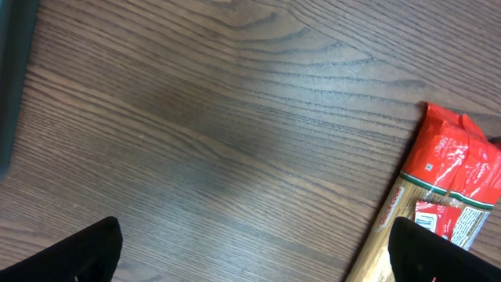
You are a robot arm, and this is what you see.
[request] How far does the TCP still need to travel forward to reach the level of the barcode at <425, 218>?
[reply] 93 mm.
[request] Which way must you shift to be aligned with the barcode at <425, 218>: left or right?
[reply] Right.
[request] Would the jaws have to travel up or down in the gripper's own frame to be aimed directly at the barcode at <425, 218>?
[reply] Down.
